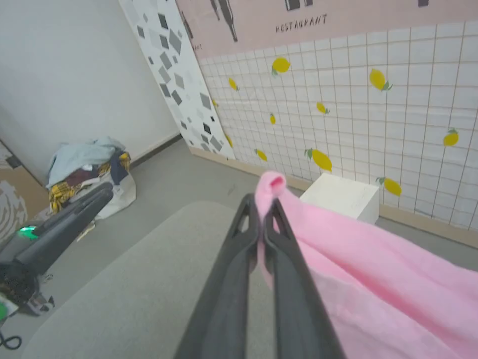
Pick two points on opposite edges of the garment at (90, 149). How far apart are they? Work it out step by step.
Actual size ≈ 37.9 cm
Opposite edges: (49, 169), (114, 139)
Size in pixels = √((114 - 49)² + (169 - 139)²) = 72 px
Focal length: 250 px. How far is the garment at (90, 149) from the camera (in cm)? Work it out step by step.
Distance = focal length × actual size / size in pixels = 250 × 37.9 / 72 = 131.6 cm
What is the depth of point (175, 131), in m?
2.078
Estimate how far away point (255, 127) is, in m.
1.083
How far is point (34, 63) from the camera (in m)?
1.362
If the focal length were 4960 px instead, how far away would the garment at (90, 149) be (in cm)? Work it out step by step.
Distance = focal length × actual size / size in pixels = 4960 × 37.9 / 72 = 2610.9 cm
